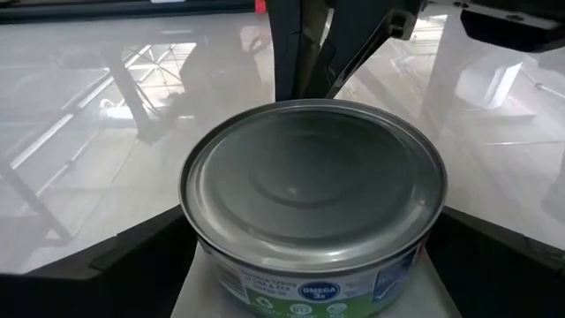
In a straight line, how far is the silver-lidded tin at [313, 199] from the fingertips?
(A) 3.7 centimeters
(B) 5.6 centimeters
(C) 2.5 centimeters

(C)

